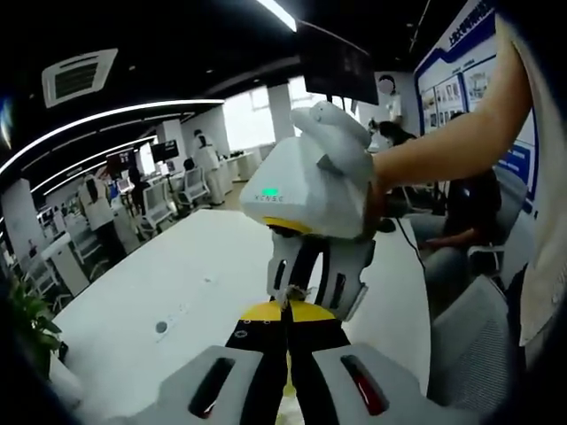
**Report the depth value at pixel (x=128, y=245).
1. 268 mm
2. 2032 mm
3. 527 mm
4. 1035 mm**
2

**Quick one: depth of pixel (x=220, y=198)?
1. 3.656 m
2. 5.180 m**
1

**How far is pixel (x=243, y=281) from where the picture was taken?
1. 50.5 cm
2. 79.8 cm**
1

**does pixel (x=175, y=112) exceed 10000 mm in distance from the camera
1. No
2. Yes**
1

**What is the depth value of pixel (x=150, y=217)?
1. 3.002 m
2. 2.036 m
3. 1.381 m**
2

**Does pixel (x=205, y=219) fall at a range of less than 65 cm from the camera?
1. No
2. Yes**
1

